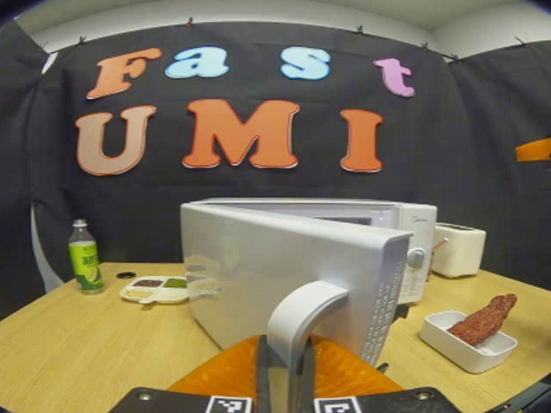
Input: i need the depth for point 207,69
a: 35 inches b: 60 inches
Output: a: 35 inches
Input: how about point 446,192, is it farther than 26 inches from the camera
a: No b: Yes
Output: b: Yes
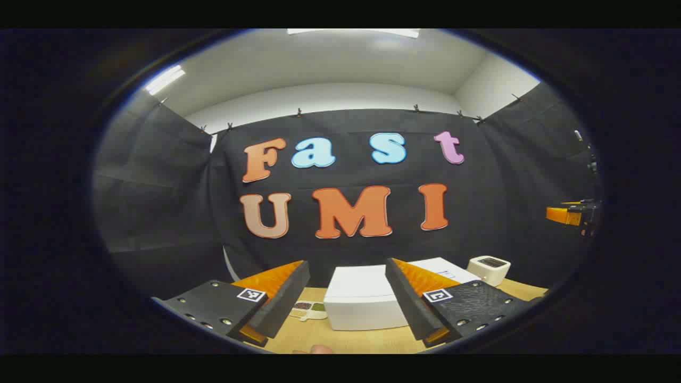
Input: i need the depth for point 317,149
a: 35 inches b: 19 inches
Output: a: 35 inches
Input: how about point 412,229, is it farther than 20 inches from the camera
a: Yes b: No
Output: a: Yes
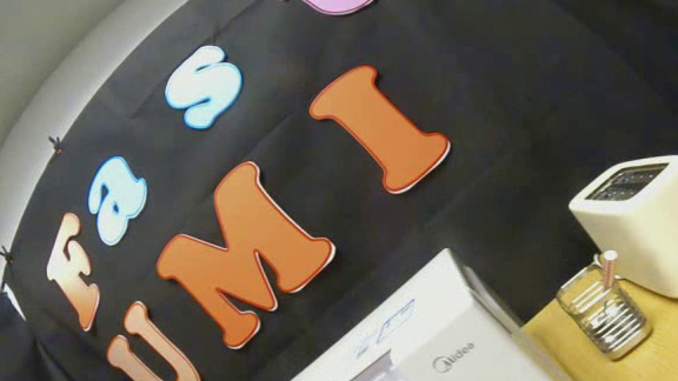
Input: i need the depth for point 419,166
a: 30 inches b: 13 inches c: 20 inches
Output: a: 30 inches
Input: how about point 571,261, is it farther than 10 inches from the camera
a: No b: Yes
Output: b: Yes
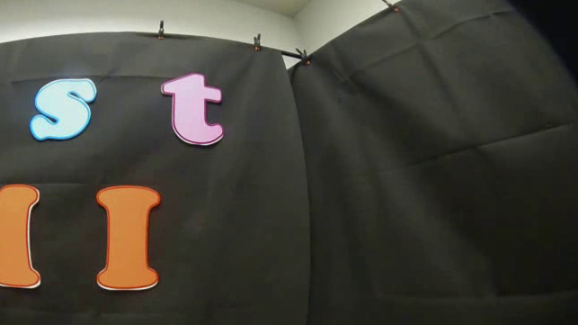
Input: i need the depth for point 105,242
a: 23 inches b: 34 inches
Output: a: 23 inches
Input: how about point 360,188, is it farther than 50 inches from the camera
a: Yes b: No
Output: b: No
